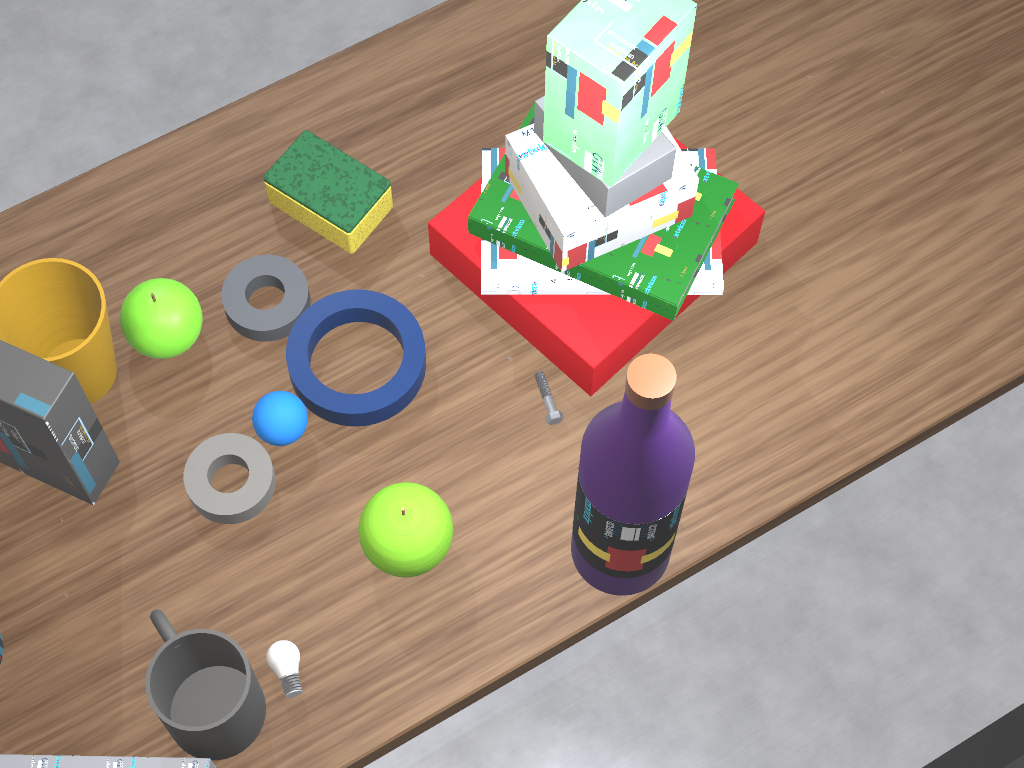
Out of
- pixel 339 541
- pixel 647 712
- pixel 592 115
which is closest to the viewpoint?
pixel 592 115

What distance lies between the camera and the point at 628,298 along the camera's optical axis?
132.9cm

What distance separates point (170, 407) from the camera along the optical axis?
1361 mm

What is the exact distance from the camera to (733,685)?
1.997 metres

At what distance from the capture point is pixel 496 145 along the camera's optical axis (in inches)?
57.80

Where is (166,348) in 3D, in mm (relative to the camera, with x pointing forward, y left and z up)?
(1342, 269, 28)

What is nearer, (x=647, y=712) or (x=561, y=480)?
(x=561, y=480)

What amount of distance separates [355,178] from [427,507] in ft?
0.997

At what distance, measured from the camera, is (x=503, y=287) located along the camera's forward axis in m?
1.339

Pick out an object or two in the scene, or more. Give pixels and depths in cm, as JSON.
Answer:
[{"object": "sponge", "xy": [328, 191], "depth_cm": 140.1}, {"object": "ball", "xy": [280, 418], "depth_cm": 131.3}]

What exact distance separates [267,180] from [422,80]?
181 mm

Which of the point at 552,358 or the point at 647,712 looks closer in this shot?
the point at 552,358

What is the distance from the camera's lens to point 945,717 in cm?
198.2

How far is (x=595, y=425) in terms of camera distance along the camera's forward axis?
1.135 m

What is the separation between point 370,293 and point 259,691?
0.336 m

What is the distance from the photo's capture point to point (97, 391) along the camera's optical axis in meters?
1.348

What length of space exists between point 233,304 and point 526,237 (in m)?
0.244

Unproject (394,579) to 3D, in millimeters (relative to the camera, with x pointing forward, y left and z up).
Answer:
(1300, 89, -147)
